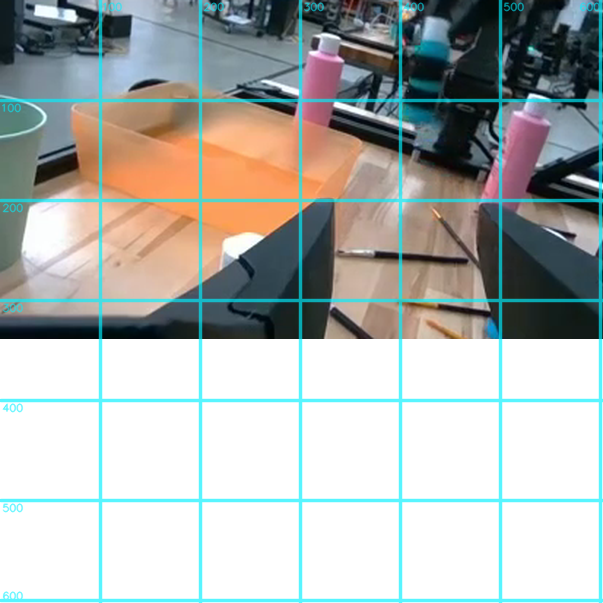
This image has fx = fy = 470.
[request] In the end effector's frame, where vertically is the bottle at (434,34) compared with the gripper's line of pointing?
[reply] up 0.6 cm
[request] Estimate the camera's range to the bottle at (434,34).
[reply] roughly 43.5 cm
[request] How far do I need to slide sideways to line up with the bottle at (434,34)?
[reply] right 5.2 cm
